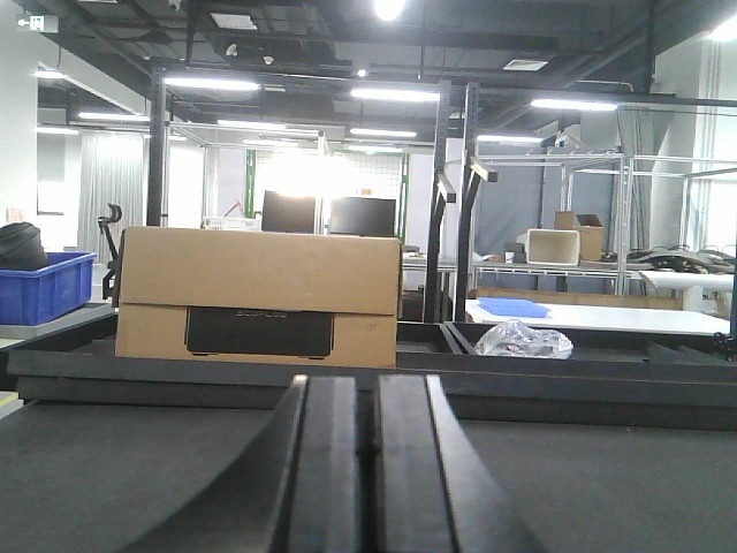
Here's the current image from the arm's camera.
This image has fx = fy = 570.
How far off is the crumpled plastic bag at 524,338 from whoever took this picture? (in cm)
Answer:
Somewhere near 173.8 centimeters.
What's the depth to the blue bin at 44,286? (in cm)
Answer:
165.6 centimeters, roughly.
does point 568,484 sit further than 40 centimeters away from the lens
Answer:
yep
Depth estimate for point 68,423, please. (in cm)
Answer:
Close to 86.1 centimeters.
